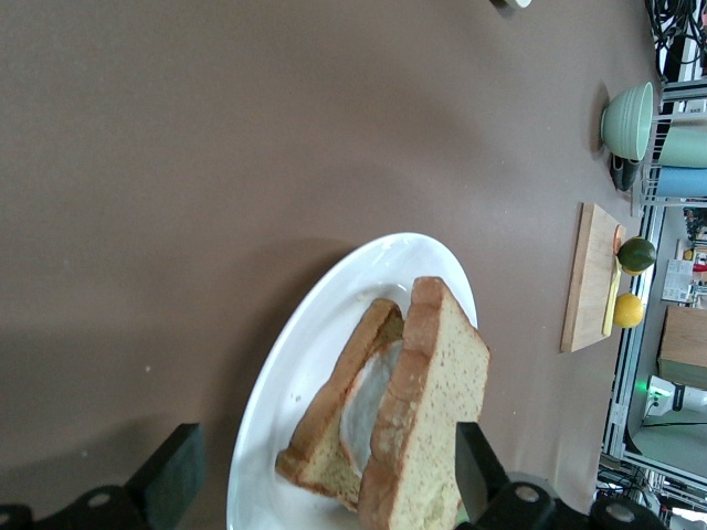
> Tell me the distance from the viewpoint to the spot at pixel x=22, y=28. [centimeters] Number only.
12.8
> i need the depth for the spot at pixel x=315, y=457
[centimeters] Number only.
21.5
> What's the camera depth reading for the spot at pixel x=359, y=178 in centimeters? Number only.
25.3
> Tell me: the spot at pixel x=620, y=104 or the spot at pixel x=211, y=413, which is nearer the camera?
spot at pixel x=211, y=413
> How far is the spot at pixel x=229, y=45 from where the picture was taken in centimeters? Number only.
17.9
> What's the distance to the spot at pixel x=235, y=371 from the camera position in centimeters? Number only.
20.3
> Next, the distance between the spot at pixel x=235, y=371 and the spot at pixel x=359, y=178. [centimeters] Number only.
12.8
